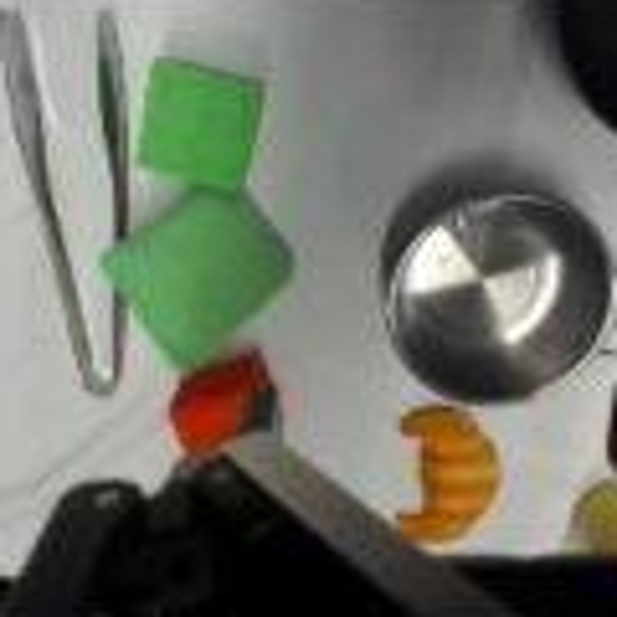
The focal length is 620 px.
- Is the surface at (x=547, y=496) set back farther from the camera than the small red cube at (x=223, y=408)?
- yes
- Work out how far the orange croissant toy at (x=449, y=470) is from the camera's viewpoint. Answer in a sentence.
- I'd say 425 millimetres.
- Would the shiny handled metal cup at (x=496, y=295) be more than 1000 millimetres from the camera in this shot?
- no
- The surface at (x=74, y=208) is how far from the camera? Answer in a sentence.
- The depth is 389 millimetres.
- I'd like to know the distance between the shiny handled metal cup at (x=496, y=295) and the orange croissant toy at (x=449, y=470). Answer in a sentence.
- I get 125 millimetres.
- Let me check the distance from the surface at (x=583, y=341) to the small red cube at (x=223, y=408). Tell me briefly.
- Close to 222 millimetres.
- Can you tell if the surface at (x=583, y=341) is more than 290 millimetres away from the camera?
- yes
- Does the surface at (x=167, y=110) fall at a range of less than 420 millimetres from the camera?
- yes
